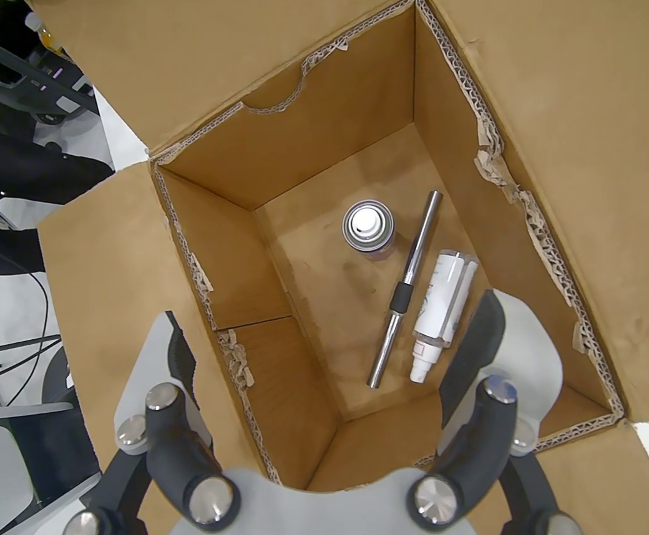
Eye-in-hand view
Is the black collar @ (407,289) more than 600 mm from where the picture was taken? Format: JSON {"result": false}
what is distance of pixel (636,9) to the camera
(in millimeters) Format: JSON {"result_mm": 130}
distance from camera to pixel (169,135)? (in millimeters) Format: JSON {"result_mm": 243}
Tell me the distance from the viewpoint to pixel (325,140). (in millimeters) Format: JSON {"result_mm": 319}
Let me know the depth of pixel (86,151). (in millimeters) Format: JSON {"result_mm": 1245}
